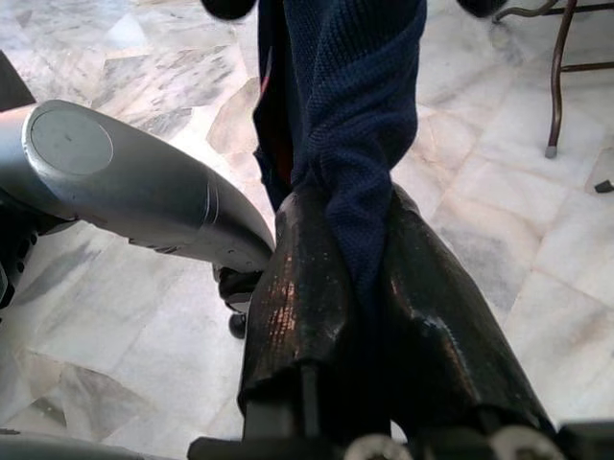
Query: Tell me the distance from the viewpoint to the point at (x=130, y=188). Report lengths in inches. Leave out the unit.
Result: 10.9
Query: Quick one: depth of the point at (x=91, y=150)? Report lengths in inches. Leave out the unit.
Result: 10.3
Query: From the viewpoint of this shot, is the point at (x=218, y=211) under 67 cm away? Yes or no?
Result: Yes.
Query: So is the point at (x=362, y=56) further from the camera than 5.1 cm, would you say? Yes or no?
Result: Yes.
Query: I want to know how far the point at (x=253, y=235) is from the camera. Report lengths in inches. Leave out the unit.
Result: 15.9
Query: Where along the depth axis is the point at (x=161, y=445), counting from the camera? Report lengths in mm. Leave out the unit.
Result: 743
